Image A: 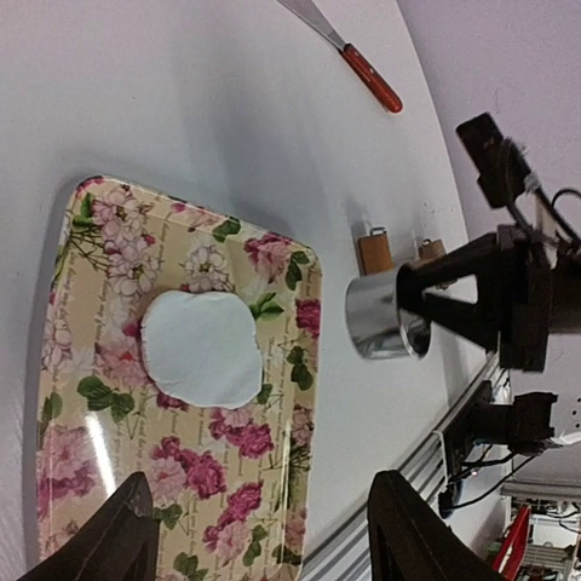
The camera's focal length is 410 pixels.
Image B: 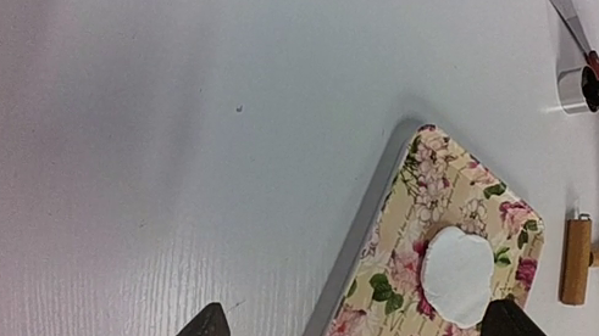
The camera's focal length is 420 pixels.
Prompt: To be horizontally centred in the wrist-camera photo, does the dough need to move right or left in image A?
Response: right

